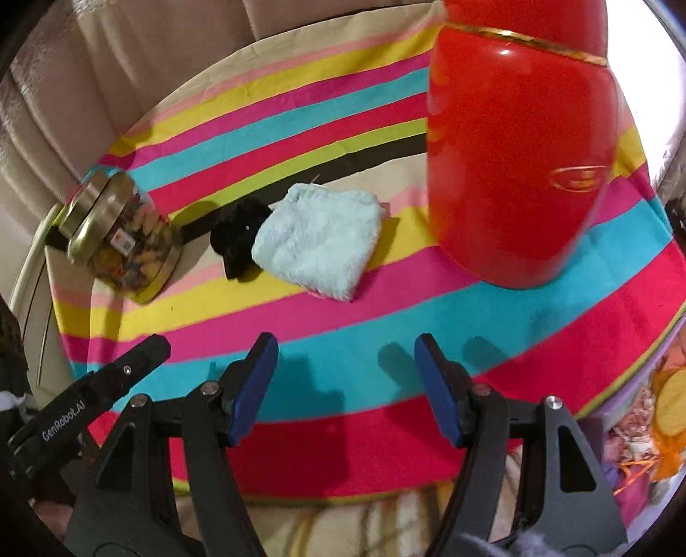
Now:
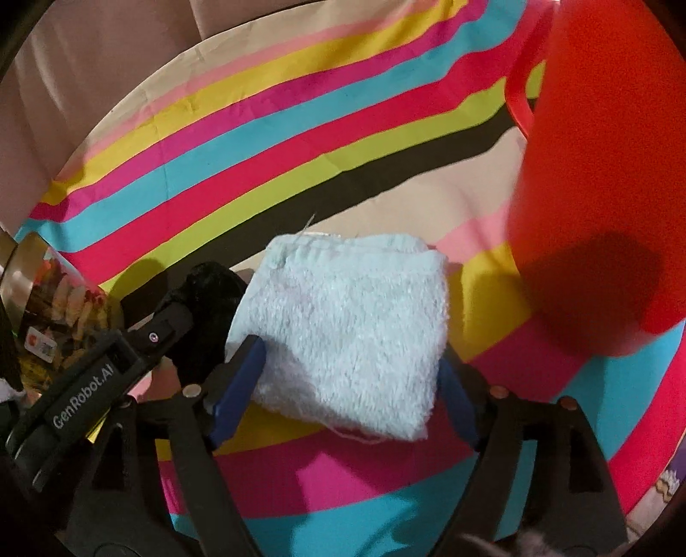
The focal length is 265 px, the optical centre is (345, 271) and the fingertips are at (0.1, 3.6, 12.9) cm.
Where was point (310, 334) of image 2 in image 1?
[302, 237]
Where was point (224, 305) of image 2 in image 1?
[256, 222]
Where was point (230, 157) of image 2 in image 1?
[274, 135]
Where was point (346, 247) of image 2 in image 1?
[332, 195]
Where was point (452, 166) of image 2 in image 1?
[415, 155]
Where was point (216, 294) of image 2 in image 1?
[253, 215]
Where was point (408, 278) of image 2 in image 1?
[358, 217]
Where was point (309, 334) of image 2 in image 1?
[302, 237]
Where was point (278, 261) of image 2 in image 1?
[294, 197]
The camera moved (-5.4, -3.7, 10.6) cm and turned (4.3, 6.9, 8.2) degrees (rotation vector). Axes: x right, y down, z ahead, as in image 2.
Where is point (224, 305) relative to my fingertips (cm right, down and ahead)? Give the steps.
In image 1: (256, 222)
Lens distortion: too large to triangulate
Estimated depth ≈ 13.9 cm
Right of the camera ≈ -6.9 cm
Down from the camera ≈ 1.9 cm
Offset = (right, down, depth) - fingertips = (-6.9, 1.9, 13.9) - (0.1, 3.6, 12.9) = (-7.0, -1.7, 1.0) cm
Would the fingertips close on that exact spot? no
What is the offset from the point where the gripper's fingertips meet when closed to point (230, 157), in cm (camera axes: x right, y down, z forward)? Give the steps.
In image 1: (274, 135)
Lens distortion: too large to triangulate
Estimated depth ≈ 27.6 cm
Right of the camera ≈ -13.9 cm
Down from the camera ≈ -13.8 cm
Offset = (right, down, depth) - fingertips = (-13.9, -13.8, 27.6) - (0.1, 3.6, 12.9) = (-14.0, -17.4, 14.7) cm
Would the fingertips close on that exact spot? no
